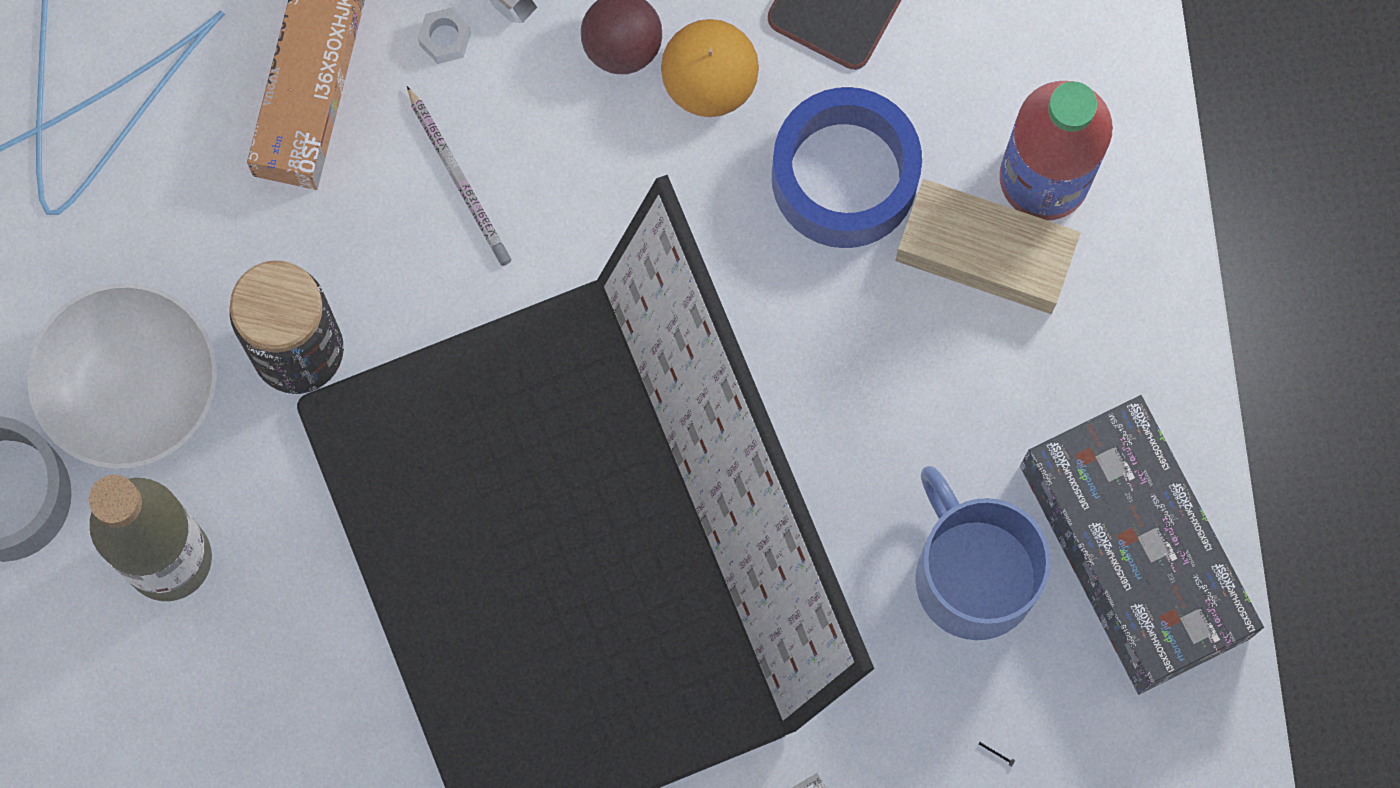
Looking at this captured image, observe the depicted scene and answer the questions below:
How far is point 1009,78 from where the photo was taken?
242.0 cm

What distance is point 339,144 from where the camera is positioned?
2.407 m

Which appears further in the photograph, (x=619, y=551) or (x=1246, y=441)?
(x=1246, y=441)

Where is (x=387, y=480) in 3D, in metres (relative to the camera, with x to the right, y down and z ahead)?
(-0.211, 0.058, 2.348)

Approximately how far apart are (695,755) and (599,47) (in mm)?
486

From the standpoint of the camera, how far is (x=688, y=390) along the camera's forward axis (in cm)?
226.5

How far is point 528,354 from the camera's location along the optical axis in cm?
236.6

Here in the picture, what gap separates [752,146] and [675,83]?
0.257ft

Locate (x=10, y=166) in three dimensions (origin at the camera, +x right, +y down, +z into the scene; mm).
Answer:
(-477, -157, 2403)

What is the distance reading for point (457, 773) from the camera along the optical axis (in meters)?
2.308

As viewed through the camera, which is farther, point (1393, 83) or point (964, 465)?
point (1393, 83)

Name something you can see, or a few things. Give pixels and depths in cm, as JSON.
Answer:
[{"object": "bottle", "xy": [148, 537], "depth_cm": 218.0}]

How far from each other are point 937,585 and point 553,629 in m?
0.260

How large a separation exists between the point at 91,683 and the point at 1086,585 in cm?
67.1

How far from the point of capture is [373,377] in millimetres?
2362

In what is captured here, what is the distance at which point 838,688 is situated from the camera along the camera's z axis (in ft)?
7.142

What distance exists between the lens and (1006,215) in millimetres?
2365

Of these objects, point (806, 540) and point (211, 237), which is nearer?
point (806, 540)
